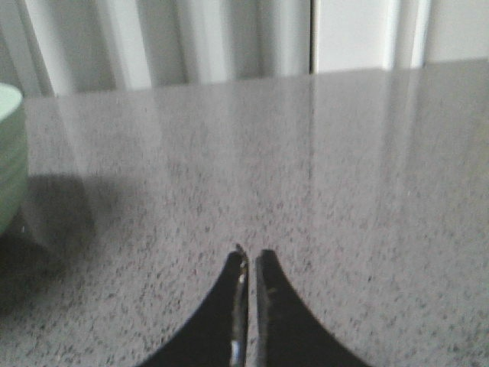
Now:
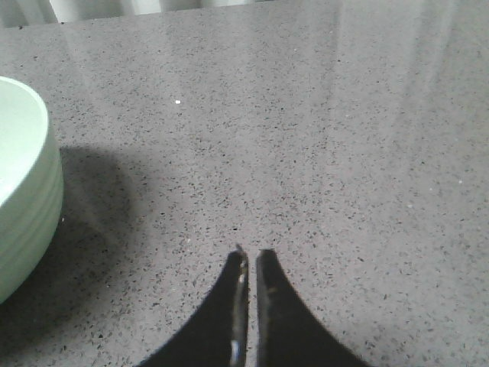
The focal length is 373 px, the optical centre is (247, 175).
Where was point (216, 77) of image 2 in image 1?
[197, 124]
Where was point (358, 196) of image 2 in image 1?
[336, 199]
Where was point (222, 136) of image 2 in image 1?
[200, 162]
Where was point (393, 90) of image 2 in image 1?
[365, 127]
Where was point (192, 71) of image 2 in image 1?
[175, 121]
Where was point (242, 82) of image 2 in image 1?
[222, 126]
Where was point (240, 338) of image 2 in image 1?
on the gripper
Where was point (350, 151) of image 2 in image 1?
[326, 168]
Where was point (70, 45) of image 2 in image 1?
[61, 109]
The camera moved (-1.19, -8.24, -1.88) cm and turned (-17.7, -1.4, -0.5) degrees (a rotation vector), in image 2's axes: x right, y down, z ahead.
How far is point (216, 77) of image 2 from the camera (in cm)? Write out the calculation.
Match in image 1: (197, 124)
Lens distortion: small
Without the rotation = (197, 124) rotated by (17.7, 1.4, 0.5) degrees = (203, -3)
Parallax in y = -3 - 77 = -80 px
Pixels from centre = -3 - 175 = -178 px
Depth = (focal length · move down - pixels from centre · move ahead) / parallax = (373 · (-8.24) - (-178) · (-1.88)) / (-80) = (-3073.52 - 334.64) / (-80) = -3408.16 / (-80) = 42.6 cm
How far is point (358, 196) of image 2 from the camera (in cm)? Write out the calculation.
Match in image 1: (336, 199)
Lens distortion: small
Without the rotation = (336, 199) rotated by (17.7, 1.4, 0.5) degrees = (349, 83)
Parallax in y = 83 - 196 = -113 px
Pixels from centre = 83 - 175 = -92 px
Depth = (focal length · move down - pixels from centre · move ahead) / parallax = (373 · (-8.24) - (-92) · (-1.88)) / (-113) = (-3073.52 - 172.96) / (-113) = -3246.48 / (-113) = 28.7 cm
